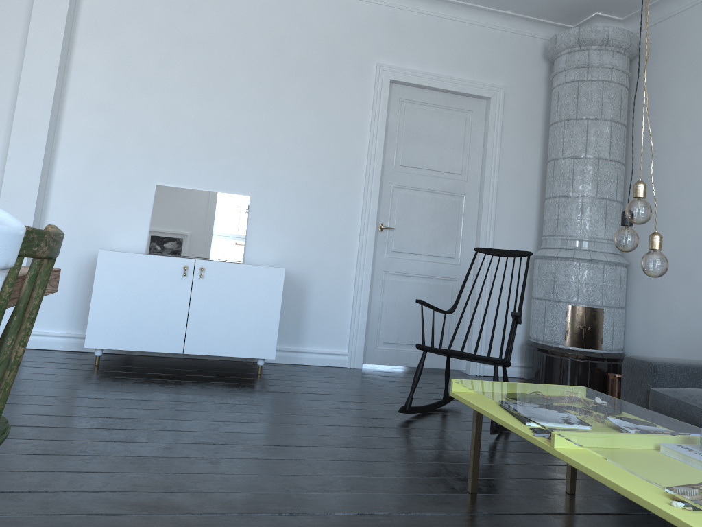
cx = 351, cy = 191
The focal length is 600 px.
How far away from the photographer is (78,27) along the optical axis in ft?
14.6

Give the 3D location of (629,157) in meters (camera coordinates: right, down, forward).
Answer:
(2.32, -0.28, 5.02)

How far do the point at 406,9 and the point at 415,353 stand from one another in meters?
2.88

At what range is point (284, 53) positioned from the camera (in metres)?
4.84

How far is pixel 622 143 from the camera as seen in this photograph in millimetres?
4840

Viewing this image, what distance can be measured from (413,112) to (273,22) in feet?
4.47

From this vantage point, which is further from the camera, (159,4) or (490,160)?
(490,160)

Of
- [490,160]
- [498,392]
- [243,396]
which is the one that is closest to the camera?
[243,396]

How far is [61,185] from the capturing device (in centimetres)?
433

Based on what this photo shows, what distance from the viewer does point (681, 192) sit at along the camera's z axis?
4.43m

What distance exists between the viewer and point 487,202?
5.14 metres

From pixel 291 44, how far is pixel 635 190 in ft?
11.5

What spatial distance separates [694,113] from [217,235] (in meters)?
3.63

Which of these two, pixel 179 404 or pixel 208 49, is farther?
pixel 208 49

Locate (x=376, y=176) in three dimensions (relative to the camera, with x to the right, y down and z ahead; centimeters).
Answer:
(20, -12, 491)

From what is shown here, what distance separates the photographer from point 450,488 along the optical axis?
7.54 ft

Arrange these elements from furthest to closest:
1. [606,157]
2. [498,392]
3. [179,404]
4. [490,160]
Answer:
[498,392]
[490,160]
[606,157]
[179,404]

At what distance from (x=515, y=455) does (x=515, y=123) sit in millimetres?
3159

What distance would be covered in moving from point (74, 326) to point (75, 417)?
5.64 feet

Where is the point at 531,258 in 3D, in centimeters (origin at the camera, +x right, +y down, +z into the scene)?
(156, 58, 523)

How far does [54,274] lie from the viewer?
5.02 feet

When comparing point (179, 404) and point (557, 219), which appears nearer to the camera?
point (179, 404)

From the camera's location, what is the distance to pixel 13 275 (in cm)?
99
